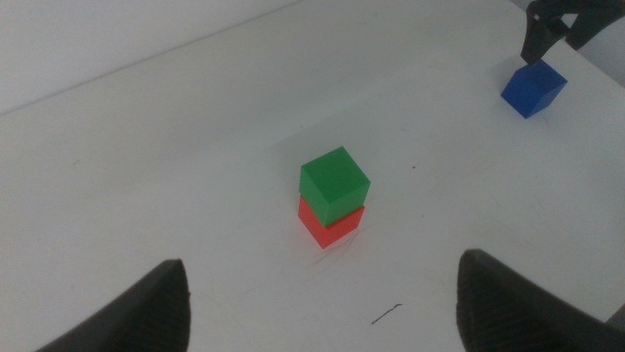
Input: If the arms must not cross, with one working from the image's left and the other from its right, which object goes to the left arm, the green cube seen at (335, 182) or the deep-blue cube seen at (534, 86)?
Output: The green cube
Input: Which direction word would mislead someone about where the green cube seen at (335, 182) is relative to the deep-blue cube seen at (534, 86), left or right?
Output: Right
